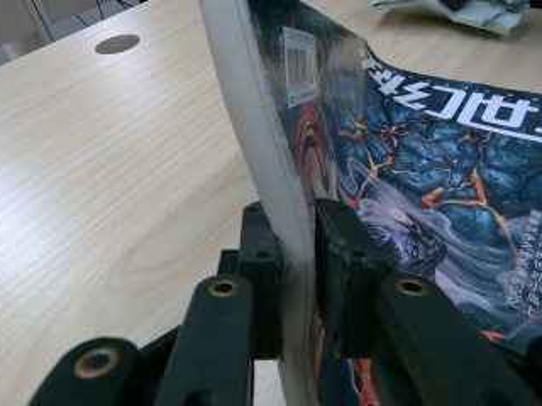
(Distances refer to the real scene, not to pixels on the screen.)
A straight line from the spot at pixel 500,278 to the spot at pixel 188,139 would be 209mm long.
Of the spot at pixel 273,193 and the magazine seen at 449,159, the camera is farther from the magazine seen at 449,159.
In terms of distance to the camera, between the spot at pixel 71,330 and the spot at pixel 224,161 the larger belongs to the spot at pixel 224,161.
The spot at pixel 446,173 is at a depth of 201mm.
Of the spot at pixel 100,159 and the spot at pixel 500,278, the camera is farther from the spot at pixel 100,159.
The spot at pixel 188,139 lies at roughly 268mm from the camera.
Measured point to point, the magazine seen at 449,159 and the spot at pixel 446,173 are 12mm apart.
